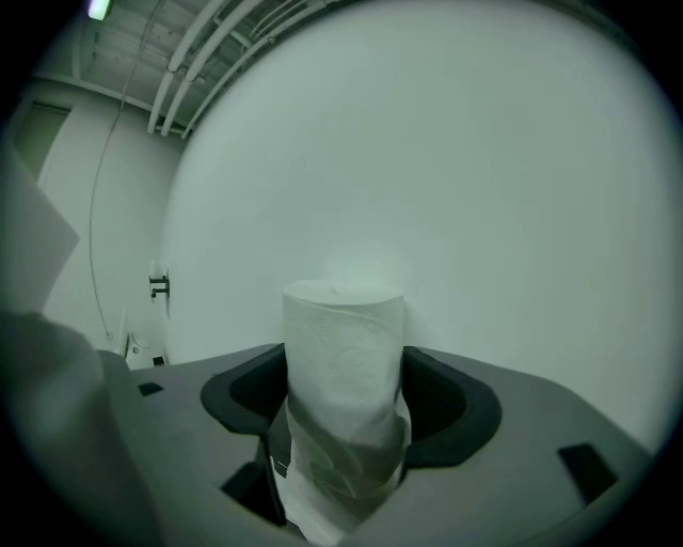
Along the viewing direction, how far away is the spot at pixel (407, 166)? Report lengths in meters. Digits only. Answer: 0.130
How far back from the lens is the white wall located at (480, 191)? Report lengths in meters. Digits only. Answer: 0.107
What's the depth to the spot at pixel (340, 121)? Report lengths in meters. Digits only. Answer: 0.150
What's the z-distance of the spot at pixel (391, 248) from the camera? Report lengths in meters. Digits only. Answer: 0.129
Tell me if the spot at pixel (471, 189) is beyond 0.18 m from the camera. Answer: No.
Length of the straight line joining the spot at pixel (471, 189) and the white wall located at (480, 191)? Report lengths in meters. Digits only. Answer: 0.009
